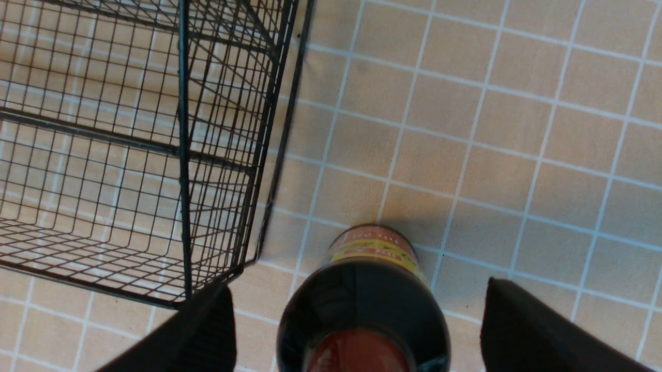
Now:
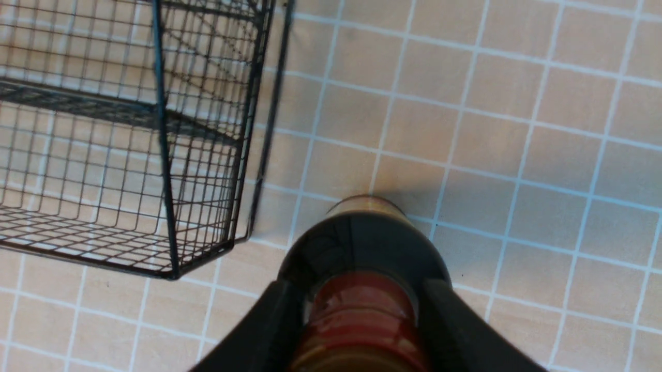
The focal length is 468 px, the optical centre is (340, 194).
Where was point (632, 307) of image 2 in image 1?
[633, 345]
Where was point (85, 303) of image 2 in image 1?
[93, 318]
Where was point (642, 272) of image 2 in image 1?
[645, 310]
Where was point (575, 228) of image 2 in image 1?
[580, 264]
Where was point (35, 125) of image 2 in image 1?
[52, 143]
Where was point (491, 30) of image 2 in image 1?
[501, 68]
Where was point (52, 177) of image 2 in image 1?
[67, 196]
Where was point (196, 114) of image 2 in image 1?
[211, 141]
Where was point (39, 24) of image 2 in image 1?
[58, 45]
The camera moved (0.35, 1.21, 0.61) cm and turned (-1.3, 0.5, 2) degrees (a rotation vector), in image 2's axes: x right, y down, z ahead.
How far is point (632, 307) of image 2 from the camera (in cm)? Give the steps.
Match in image 1: (633, 345)
Lens distortion: small
Corrected for the turn = (633, 345) rotated by (1.3, -0.5, -2) degrees = (630, 322)
Parallax in y = 322 − 307 = 15 px
Pixels from centre = 322 − 194 = 128 px
Depth = (focal length × move down − pixels from centre × move ahead) ÷ parallax = (468 × 1.21 − 128 × 0.61) ÷ 15 = (566.28 − 78.08) ÷ 15 = 488.2 ÷ 15 = 32.5 cm
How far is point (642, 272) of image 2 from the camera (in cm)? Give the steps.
Match in image 1: (645, 310)
Lens distortion: small
Corrected for the turn = (645, 310) rotated by (1.3, -0.5, -2) degrees = (641, 288)
Parallax in y = 288 − 272 = 16 px
Pixels from centre = 288 − 194 = 94 px
Depth = (focal length × move down − pixels from centre × move ahead) ÷ parallax = (468 × 1.21 − 94 × 0.61) ÷ 16 = (566.28 − 57.34) ÷ 16 = 508.94 ÷ 16 = 31.8 cm
